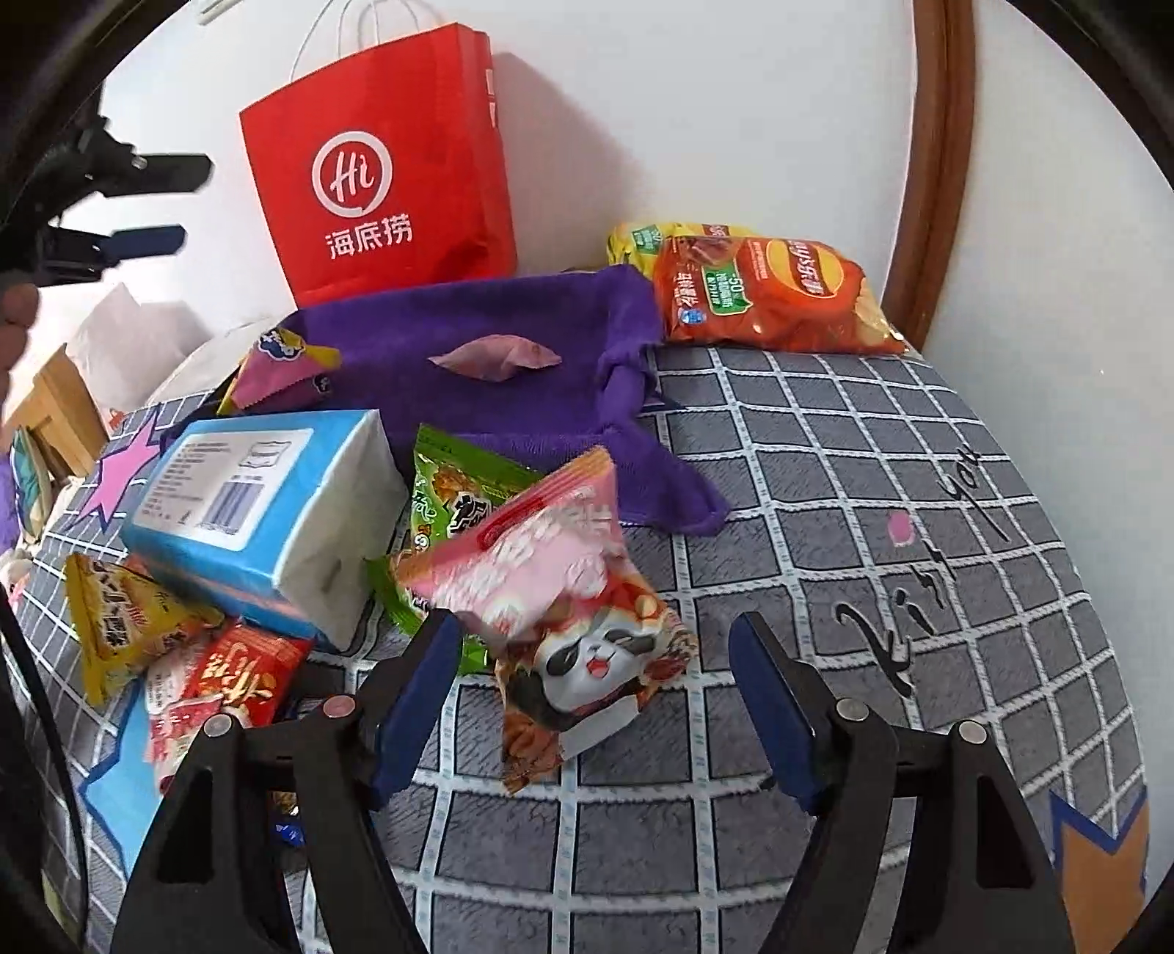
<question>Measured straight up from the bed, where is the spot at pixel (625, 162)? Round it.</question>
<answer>It's 11 cm up.</answer>
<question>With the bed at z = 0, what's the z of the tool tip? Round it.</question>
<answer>The drop is 3 cm.</answer>
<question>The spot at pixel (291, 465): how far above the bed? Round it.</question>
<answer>Its height is 6 cm.</answer>
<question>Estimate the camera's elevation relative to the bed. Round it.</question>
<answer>It's 15 cm up.</answer>
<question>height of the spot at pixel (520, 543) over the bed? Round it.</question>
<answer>Its height is 6 cm.</answer>
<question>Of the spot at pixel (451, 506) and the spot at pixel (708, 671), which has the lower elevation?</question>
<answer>It's the spot at pixel (708, 671).</answer>
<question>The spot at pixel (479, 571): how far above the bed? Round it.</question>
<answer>It's 6 cm up.</answer>
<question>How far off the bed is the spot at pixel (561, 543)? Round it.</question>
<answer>Its height is 6 cm.</answer>
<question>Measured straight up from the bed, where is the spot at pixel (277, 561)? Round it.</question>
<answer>Its height is 5 cm.</answer>
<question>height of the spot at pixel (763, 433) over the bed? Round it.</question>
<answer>Its height is 0 cm.</answer>
